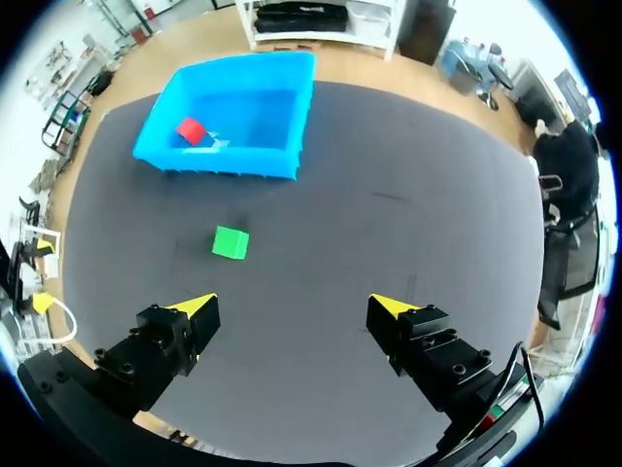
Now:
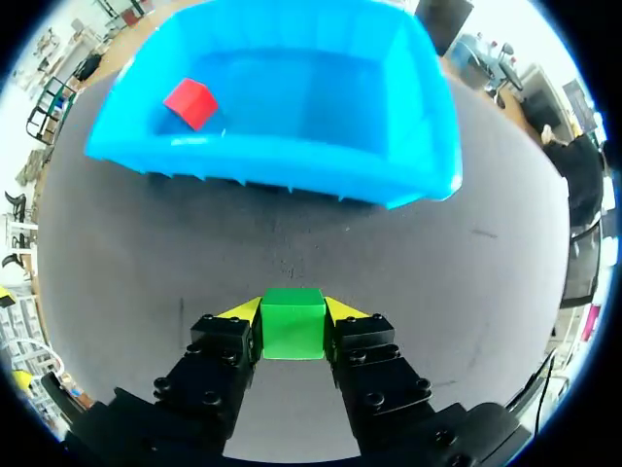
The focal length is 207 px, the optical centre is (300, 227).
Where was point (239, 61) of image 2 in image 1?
[219, 101]
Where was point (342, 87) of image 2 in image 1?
[276, 113]
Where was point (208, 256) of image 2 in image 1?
[198, 214]
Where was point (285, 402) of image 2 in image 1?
[235, 318]
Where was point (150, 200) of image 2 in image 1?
[167, 186]
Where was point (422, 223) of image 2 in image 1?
[320, 188]
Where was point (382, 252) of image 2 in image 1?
[291, 206]
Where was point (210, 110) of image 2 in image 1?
[202, 134]
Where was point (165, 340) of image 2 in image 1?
[166, 273]
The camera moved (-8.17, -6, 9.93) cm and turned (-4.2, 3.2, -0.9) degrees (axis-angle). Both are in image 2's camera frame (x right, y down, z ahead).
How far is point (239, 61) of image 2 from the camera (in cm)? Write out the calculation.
In image 1: (219, 101)
Lens distortion: too large to triangulate
Depth by eye ≈ 15.1 cm
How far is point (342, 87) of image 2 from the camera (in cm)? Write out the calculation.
In image 1: (276, 113)
Lens distortion: too large to triangulate
Depth by eye ≈ 14.6 cm
